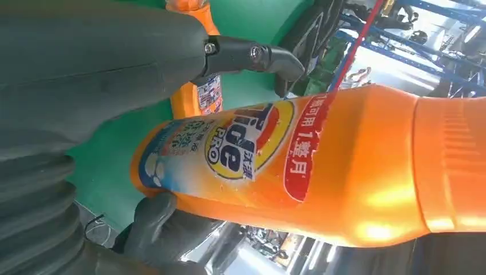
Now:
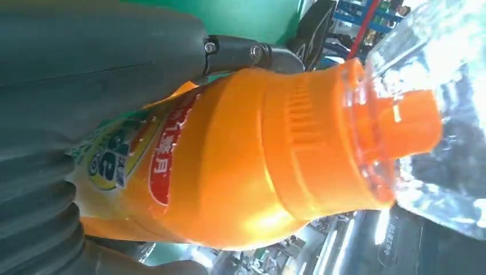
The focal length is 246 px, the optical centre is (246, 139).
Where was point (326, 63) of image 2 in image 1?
[340, 36]
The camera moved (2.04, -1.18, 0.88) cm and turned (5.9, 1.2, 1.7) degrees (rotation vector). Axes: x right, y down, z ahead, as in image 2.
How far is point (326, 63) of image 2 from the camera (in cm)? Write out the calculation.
Match in image 1: (340, 36)
Lens distortion: small
Without the rotation = (340, 36) rotated by (-5.9, -1.2, -1.7) degrees = (328, 63)
Shift in x = 328 - 326 = 2 px, too small to triangulate
Depth by eye ≈ 225.8 cm
